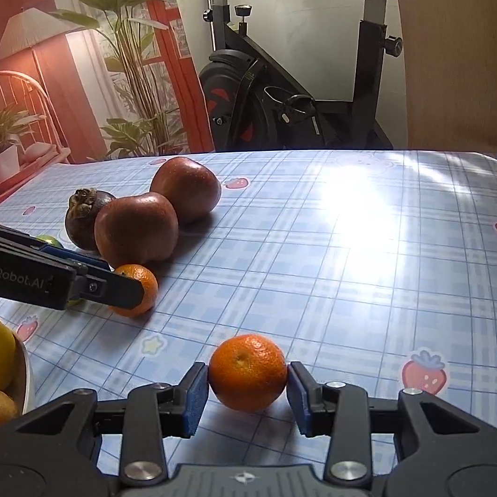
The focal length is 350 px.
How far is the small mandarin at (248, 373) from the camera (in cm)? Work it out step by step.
True size ≈ 3.3 cm
Edges: (248, 334), (248, 412)
Size in pixels = 412 - 334 = 78 px
Distance = focal length * true size / size in pixels = 350 * 3.3 / 78 = 14.8 cm
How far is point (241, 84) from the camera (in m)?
1.029
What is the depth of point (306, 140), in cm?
102.0
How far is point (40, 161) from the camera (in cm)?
88.3
